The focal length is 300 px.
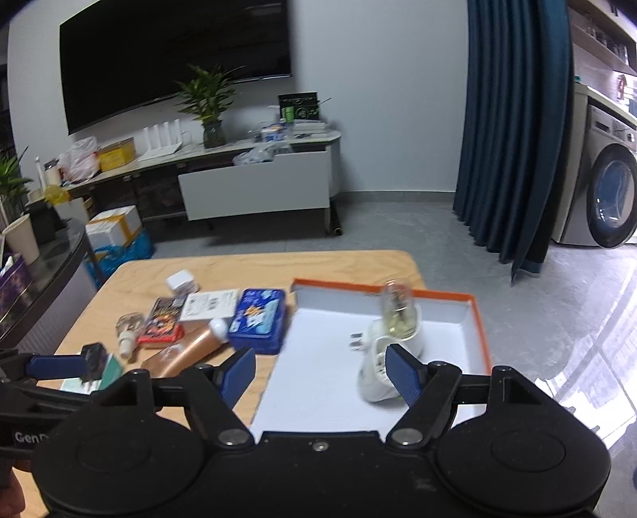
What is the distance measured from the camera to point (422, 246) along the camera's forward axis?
1279 millimetres

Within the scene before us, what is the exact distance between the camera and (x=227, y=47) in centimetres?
103.3

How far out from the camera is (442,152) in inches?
57.90

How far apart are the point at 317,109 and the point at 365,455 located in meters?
1.471

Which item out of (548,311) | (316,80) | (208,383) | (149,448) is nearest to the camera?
(149,448)

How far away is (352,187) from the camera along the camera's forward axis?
1.631m

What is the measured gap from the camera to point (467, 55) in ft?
3.575

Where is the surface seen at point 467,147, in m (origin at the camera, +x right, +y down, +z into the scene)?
(0.742, -0.665, 1.253)

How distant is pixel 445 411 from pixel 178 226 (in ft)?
5.575

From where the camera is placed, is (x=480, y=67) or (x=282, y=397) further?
(x=480, y=67)

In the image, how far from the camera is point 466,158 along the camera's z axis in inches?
50.90

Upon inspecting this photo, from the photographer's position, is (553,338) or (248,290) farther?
(553,338)

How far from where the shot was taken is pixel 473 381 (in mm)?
83

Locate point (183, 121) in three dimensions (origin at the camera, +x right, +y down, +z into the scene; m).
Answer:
(-0.721, -0.833, 1.288)

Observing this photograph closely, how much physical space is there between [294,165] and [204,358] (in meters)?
0.899

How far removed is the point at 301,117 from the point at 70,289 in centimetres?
121.6

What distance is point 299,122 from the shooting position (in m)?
1.273
